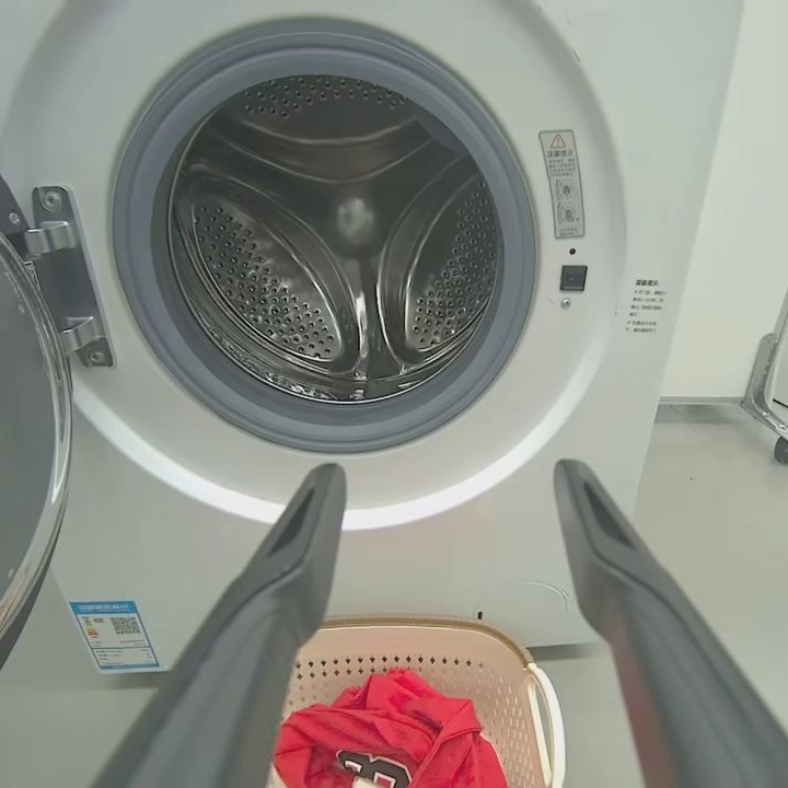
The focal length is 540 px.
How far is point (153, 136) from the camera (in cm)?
35.9
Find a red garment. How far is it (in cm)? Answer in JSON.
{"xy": [393, 734], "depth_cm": 45.0}
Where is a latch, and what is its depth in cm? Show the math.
Position in the image: (58, 264)
Endpoints: (39, 189), (84, 364)
Size in the image = √((84 − 39)² + (364 − 189)²) = 181 px
True size ≈ 13.1 cm
Depth = focal length × true size / size in the image = 540 × 13.1 / 181 = 39.1 cm
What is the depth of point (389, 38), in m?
0.350
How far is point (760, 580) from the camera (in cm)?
80.9
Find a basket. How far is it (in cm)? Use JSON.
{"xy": [462, 655], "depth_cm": 50.9}
